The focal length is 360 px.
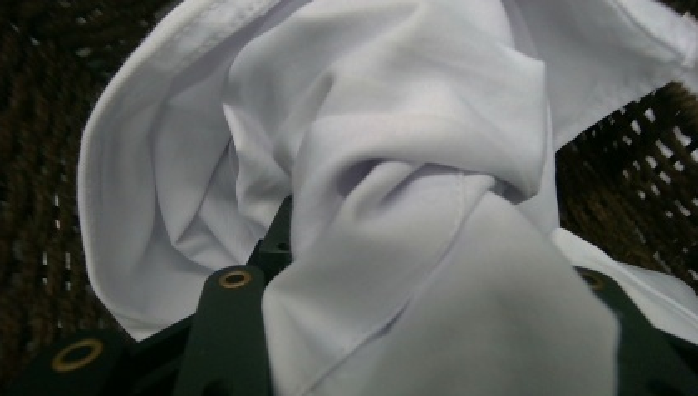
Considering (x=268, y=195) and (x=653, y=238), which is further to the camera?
(x=653, y=238)

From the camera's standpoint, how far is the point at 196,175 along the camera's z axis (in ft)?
0.47

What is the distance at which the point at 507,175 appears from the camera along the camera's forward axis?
8.1 centimetres

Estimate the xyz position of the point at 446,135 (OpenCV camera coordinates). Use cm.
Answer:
(2.0, -1.3, 7.6)

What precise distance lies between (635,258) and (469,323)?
15.7 centimetres

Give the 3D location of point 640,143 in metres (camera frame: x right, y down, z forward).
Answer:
(0.133, -0.025, 0.163)

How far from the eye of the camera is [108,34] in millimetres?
201

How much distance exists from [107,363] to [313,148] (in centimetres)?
5.6

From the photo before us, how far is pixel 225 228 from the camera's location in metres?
0.15

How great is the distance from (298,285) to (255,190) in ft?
0.24

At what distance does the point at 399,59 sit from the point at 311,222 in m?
0.04

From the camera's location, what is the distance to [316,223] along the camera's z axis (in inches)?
3.35

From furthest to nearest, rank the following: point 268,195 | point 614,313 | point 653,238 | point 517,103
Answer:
1. point 653,238
2. point 268,195
3. point 517,103
4. point 614,313

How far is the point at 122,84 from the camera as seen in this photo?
3.68 inches

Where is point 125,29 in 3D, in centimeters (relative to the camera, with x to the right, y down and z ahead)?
(-12.6, -9.5, 20.2)

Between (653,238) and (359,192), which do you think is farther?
(653,238)

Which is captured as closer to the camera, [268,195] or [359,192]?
[359,192]

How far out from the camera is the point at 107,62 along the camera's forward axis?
8.42 inches

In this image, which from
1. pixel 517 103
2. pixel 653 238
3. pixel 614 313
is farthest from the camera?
pixel 653 238

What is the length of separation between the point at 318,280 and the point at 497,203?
0.132ft

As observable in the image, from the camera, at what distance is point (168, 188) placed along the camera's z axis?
0.14 metres

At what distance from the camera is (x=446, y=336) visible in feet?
0.20

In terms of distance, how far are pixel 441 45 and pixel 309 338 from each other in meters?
0.07
